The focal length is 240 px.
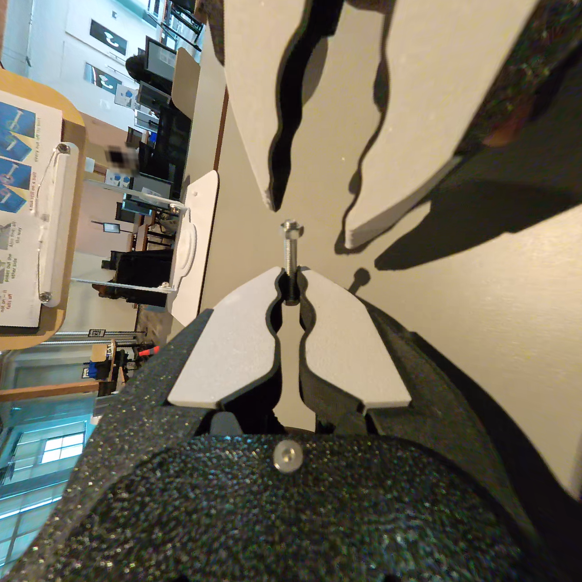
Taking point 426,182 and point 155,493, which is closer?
point 155,493

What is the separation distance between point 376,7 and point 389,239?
0.100 metres

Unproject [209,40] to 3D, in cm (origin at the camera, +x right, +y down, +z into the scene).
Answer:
(-14.8, -45.2, 44.0)

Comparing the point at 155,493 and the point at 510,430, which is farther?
the point at 510,430

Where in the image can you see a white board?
(202, 220)

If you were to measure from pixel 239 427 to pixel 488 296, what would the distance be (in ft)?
0.330

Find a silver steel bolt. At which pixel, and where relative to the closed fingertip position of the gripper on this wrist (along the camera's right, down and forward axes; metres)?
(291, 252), offset (0.000, -0.008, -0.029)

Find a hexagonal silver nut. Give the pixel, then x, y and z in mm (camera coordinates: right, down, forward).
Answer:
(291,229), at (0, -28, 110)

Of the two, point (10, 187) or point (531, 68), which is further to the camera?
point (10, 187)

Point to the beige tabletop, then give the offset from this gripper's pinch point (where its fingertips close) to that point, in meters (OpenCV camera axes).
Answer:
(473, 345), offset (0.072, 0.031, -0.048)

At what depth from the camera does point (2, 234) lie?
30.1 cm

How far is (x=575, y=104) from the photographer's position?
82 mm

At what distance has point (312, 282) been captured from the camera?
112 mm

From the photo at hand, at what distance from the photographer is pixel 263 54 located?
0.073m

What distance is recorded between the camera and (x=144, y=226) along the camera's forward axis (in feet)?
11.915

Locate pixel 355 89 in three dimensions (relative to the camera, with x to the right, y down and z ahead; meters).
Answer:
(0.042, -0.131, 0.158)

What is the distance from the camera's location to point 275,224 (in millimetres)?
214

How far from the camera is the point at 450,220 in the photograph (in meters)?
0.107

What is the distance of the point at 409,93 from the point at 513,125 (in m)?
0.060

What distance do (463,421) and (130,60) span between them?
3812 millimetres

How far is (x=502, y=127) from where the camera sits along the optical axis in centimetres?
8.8
